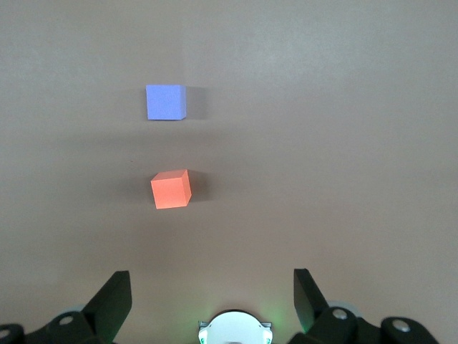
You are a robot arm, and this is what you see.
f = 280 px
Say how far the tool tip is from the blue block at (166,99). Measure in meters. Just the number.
0.405
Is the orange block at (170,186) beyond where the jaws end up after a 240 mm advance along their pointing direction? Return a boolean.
True
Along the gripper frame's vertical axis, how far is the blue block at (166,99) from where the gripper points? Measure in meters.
0.152 up
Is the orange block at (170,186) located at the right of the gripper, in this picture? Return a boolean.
False
